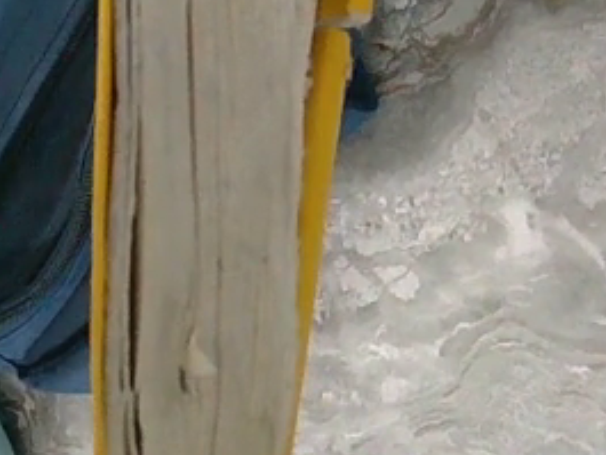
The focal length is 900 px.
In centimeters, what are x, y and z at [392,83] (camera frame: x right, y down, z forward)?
(2.9, -4.9, 30.7)

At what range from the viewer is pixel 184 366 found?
0.065m

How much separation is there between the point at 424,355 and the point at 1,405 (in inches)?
9.68

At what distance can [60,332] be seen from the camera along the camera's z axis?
33.2cm

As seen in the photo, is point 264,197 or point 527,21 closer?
point 264,197

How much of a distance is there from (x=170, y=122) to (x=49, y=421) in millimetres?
401

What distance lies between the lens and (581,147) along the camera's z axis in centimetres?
27.5

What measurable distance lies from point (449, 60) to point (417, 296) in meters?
0.079

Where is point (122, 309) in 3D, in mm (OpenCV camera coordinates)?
(-13, 6, 63)

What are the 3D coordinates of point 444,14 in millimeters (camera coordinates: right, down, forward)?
(45, -69, 294)

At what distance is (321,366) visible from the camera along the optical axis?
1.106 feet

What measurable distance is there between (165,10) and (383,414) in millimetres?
280

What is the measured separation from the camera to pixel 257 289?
2.60 inches

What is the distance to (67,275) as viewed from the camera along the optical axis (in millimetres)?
311

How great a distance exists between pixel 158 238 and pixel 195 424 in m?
0.014

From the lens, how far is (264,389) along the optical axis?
6.7cm

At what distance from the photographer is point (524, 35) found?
280 mm

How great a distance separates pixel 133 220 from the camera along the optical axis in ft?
0.203

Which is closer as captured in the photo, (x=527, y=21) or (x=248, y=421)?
(x=248, y=421)
